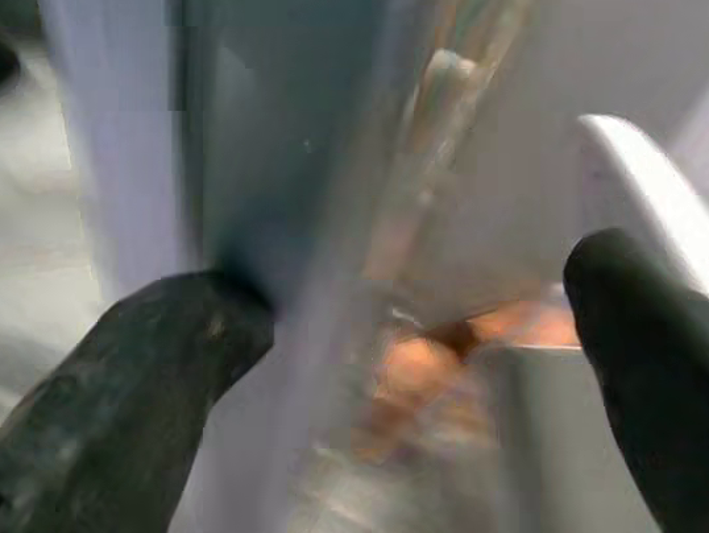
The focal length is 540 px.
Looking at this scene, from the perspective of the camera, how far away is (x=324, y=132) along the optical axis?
0.249 feet

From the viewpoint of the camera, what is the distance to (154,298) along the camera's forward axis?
75 millimetres

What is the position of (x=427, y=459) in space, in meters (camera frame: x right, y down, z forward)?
(0.123, 0.325, 0.899)

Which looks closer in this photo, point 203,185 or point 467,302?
point 203,185

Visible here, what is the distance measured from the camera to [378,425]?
831 mm

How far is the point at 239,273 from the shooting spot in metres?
0.093

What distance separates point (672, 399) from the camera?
0.223 ft

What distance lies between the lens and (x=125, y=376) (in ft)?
0.208

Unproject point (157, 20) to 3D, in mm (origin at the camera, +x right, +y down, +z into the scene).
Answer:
(-27, -34, 72)

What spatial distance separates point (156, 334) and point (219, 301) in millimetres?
13

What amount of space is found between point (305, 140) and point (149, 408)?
0.041 meters

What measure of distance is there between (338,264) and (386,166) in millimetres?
19

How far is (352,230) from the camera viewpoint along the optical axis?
90mm

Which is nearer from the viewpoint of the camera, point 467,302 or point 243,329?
point 243,329

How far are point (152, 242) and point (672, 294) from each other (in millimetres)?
90

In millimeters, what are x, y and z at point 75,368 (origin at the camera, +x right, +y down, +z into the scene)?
(-33, 12, 65)

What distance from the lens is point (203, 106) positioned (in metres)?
0.078

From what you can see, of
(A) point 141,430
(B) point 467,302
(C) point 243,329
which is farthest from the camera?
(B) point 467,302

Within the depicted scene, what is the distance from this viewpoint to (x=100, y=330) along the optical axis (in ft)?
0.234

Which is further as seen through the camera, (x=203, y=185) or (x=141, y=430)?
(x=203, y=185)

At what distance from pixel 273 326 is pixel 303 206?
0.025 m

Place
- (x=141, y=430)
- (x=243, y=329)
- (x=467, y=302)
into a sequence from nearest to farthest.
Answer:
(x=141, y=430), (x=243, y=329), (x=467, y=302)
